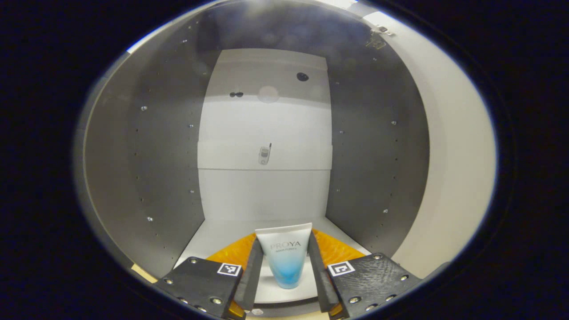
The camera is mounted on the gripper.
Question: I'm trying to tell which is farther from the camera, the spot at pixel (167, 193) or the point @ (213, 238).
Answer: point @ (213, 238)

Question: Range to the tube @ (284, 260) (centimeters)? Just the number.
Answer: 11

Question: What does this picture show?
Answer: A fisheye view from a gripper shows its two black jaws around a white and blue tube, with a pale panel between dark grey walls behind it.

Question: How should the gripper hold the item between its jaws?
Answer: Grip it gently by its sides, since squeezing too hard could dent it or push out what's inside.

Question: Depth of the spot at pixel (258, 175) from the viewer (centimeters)? Just the number.
Answer: 37

Question: I'd like to know the distance between the point @ (213, 238) and the spot at pixel (303, 249). (Unit: centimeters) Just the number.
Answer: 25

